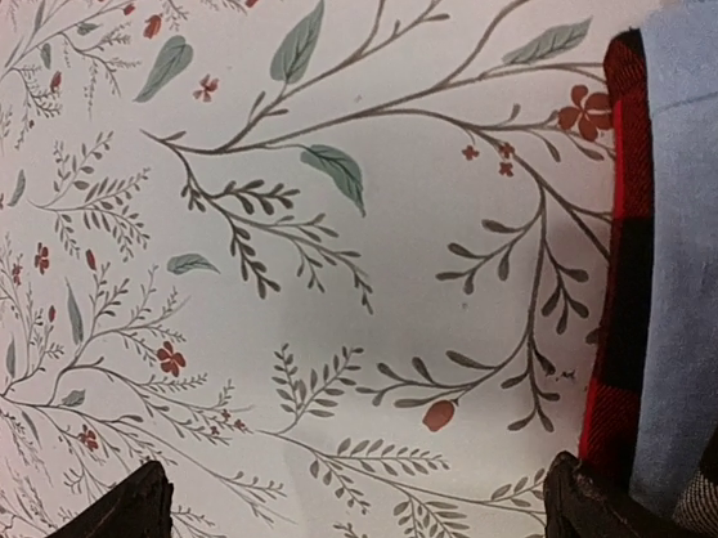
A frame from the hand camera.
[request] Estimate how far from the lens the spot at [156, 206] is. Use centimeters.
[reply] 15.4
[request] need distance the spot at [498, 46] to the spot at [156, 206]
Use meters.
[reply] 0.131
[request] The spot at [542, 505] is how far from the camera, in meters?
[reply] 0.112
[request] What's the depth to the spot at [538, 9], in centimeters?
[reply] 10.3
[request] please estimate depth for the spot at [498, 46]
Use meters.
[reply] 0.108
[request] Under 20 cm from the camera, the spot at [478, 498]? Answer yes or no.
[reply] yes
